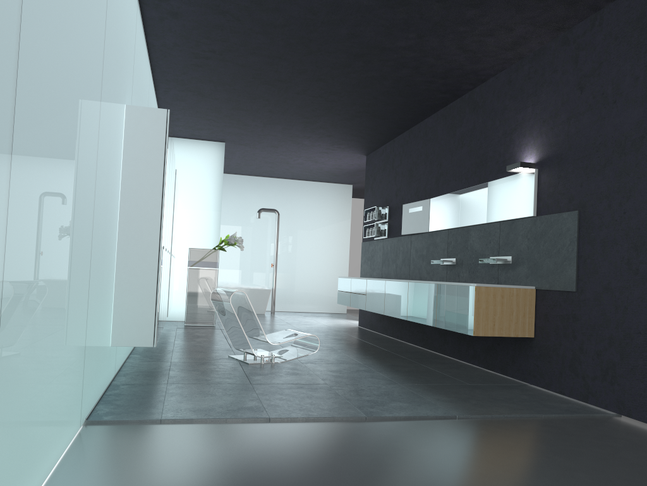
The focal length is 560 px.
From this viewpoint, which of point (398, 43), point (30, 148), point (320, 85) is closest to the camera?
point (30, 148)

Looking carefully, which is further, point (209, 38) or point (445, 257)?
point (445, 257)

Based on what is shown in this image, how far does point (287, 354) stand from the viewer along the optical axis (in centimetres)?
721

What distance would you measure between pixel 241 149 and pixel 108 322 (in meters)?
8.12

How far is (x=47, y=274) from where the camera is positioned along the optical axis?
103 inches

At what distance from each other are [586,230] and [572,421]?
1851 mm

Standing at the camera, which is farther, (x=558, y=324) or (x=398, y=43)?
(x=398, y=43)

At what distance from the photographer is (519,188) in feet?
21.4

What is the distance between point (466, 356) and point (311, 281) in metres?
8.80

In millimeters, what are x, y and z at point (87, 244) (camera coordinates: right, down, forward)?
(-1531, -69, 3635)

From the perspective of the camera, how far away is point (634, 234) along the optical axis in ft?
15.9

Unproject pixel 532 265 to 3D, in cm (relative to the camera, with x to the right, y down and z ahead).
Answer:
(232, 11, 623)

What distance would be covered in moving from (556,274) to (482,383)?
1413 millimetres

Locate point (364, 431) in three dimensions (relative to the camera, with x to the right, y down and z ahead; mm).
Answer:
(301, 1278, 4075)

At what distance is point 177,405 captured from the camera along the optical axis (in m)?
4.47

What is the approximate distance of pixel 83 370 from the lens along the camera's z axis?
3739 mm

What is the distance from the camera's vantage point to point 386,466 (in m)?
3.33

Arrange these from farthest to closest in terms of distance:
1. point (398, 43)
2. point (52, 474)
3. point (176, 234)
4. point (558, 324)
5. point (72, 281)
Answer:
point (176, 234) → point (398, 43) → point (558, 324) → point (72, 281) → point (52, 474)

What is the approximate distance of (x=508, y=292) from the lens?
608 centimetres

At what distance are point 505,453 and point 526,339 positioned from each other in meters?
2.84

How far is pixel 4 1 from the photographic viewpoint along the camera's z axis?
1.86 m

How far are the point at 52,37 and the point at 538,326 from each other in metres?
5.34

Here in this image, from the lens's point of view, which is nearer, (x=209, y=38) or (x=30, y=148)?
(x=30, y=148)
